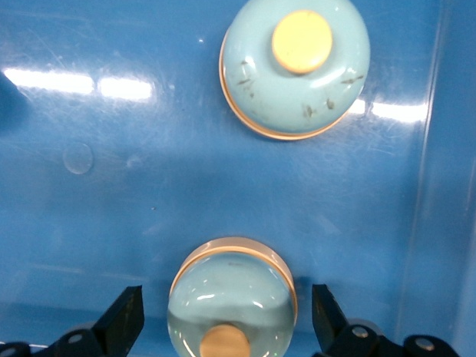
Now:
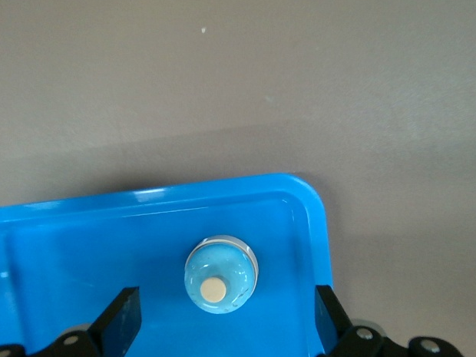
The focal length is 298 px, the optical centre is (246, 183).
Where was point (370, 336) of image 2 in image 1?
on the gripper
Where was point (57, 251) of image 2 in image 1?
out of view
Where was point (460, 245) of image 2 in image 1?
out of view
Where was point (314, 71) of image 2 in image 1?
out of view
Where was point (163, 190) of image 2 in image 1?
out of view
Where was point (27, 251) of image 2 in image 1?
out of view
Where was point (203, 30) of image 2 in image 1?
out of view
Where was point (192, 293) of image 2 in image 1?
[242, 62]
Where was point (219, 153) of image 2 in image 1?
out of view
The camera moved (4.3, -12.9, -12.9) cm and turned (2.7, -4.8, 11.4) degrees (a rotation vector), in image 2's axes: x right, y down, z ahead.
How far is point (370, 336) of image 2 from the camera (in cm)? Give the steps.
In image 1: it moves with the camera, so can't triangulate
Estimated depth: about 10.1 cm
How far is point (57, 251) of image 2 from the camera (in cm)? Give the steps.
In image 1: out of view, so can't triangulate
Estimated depth: about 28.7 cm
